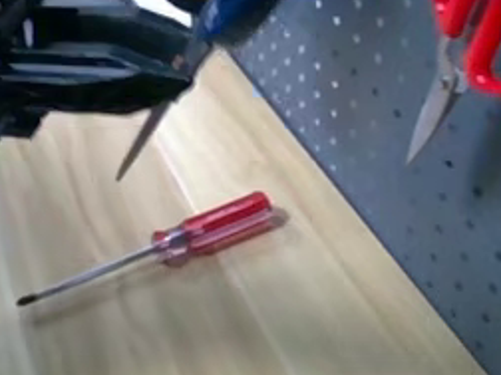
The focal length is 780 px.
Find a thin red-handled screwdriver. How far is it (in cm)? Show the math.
Location: (160, 243)
Endpoints: (17, 305), (275, 207)
Apparent size = √((275 - 17)² + (305 - 207)²) = 276 px
True size ≈ 18.1 cm
Depth = focal length · true size / apparent size = 780 · 18.1 / 276 = 51.2 cm
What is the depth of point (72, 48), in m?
0.333
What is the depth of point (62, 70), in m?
0.319
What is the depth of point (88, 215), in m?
0.547
